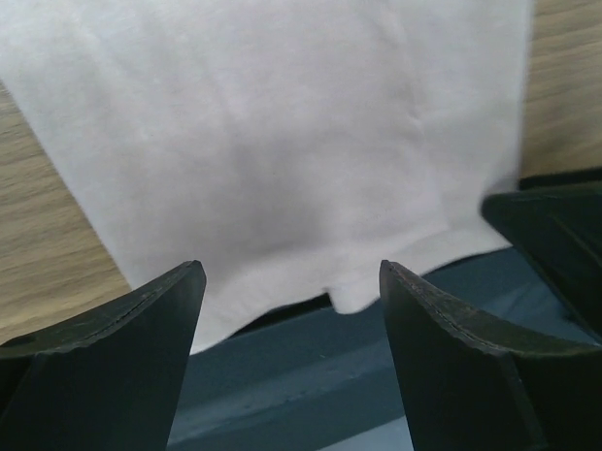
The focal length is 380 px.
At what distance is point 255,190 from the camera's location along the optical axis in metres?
0.167

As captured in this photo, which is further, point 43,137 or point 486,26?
point 486,26

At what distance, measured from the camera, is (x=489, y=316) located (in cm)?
9.0

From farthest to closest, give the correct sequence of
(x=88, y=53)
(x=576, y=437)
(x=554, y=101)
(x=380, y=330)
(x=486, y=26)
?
(x=380, y=330) > (x=554, y=101) > (x=486, y=26) > (x=88, y=53) > (x=576, y=437)

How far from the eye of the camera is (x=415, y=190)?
0.619ft

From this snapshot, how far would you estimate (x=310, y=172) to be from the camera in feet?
0.556

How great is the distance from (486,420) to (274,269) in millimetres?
132

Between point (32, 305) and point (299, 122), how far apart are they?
0.139 m

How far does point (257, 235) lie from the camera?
177 millimetres

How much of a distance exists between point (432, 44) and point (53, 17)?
0.455 feet

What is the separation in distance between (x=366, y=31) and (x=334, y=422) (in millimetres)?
237

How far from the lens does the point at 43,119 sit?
13.3 centimetres

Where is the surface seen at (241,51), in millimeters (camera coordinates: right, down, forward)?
(-22, -64, 140)

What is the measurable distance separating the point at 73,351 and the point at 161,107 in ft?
0.324

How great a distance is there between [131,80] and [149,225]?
58mm

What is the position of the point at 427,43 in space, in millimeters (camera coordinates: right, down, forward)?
(53, -76, 156)

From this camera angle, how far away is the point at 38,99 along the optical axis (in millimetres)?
130

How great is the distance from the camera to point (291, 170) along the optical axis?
0.547 feet

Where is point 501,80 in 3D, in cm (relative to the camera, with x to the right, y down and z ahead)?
(9.2, -6.7, 17.3)

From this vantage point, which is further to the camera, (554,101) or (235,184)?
(554,101)

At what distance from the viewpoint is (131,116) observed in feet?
0.460

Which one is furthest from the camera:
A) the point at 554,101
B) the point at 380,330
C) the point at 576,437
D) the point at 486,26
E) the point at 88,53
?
the point at 380,330

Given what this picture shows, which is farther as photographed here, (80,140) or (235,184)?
(235,184)
